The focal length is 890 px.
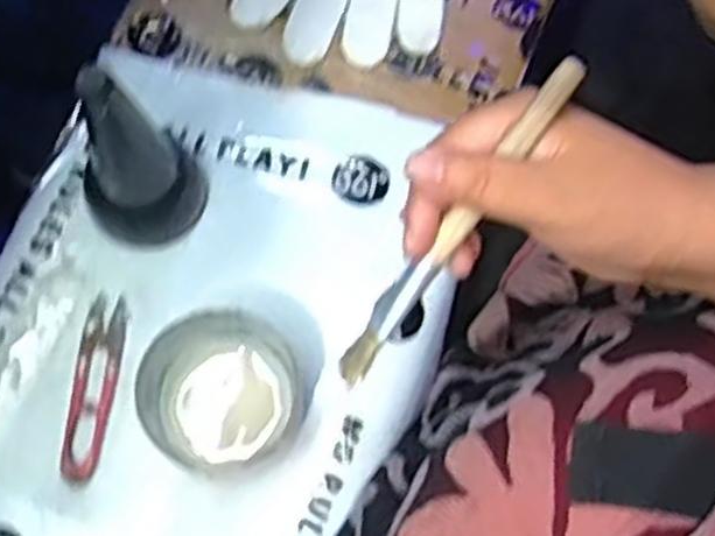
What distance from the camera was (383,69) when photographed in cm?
56.1

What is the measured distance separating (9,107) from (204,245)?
0.191 metres

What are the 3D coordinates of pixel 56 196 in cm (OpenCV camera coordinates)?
(-17.8, -4.3, 52.1)

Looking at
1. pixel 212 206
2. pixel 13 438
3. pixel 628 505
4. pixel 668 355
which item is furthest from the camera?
pixel 212 206

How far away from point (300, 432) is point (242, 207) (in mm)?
137

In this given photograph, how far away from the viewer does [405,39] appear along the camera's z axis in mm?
566

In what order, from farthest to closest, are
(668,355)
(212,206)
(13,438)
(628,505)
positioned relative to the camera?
(212,206) > (13,438) > (668,355) > (628,505)

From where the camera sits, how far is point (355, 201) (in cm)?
53.5

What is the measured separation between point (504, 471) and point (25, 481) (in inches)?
10.54

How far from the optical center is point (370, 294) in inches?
20.20

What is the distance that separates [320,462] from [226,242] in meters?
0.138

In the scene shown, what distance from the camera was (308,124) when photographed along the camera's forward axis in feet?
1.791

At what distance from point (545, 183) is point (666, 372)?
0.090m

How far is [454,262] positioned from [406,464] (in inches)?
5.51

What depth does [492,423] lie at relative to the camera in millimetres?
375

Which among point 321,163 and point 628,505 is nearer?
point 628,505

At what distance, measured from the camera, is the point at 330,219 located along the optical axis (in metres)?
0.531

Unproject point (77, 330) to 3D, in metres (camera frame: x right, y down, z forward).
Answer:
(-0.158, 0.035, 0.497)

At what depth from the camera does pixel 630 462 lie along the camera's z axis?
0.320 m

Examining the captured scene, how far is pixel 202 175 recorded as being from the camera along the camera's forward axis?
0.530m

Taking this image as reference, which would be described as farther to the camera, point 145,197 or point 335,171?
point 335,171

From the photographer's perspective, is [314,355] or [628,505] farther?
[314,355]

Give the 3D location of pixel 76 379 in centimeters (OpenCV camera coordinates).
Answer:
(-15.6, 6.2, 48.9)
